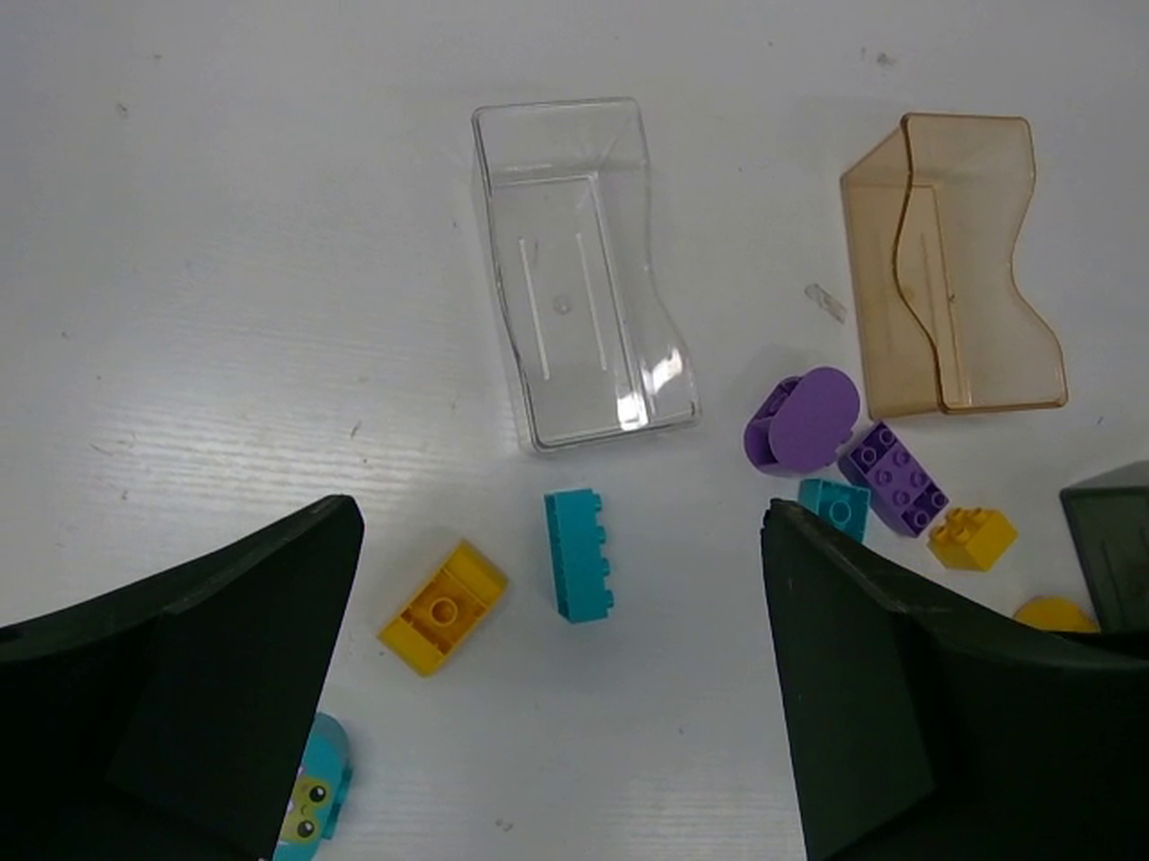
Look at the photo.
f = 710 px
- Could you tell me whether the long teal plastic brick at <584, 600> would fit into a gap 60mm wide?
= Yes
- How wide does the hand have to open to take the yellow plastic brick at <460, 592>? Give it in millimetres.
= 33
- How long is the long teal plastic brick at <584, 600> please? Give it in millimetres.
= 64
- The yellow plastic brick at <460, 592>: how long? Give it in millimetres.
= 60
